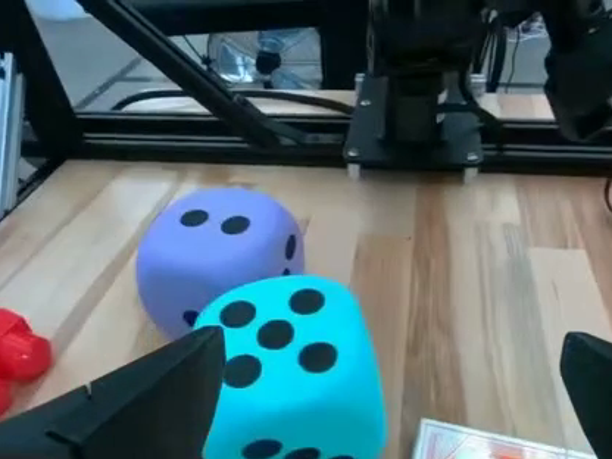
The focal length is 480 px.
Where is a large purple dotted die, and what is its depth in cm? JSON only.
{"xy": [221, 243], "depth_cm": 26.7}
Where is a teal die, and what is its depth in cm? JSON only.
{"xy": [296, 439], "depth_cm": 20.3}
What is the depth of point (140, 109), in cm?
55.7
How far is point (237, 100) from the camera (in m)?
0.443
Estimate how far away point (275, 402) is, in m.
0.192
